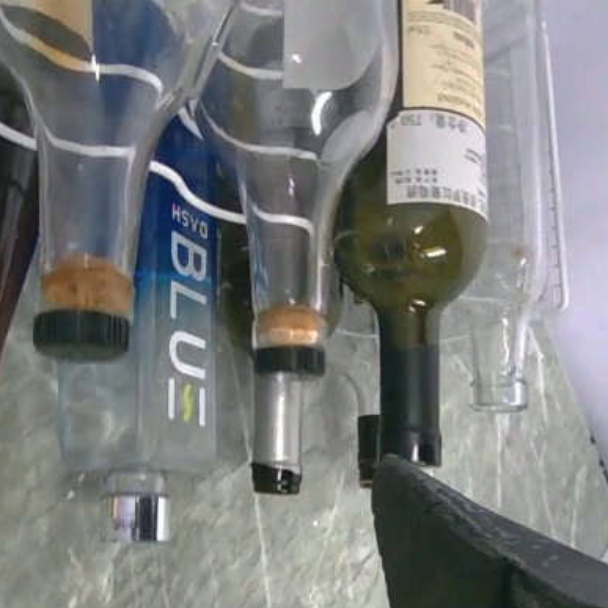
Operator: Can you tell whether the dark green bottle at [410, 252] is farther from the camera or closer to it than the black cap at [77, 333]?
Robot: Farther.
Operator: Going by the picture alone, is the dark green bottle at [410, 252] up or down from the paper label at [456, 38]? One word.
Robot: Down.
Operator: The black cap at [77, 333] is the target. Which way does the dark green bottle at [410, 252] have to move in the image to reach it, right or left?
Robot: Left.
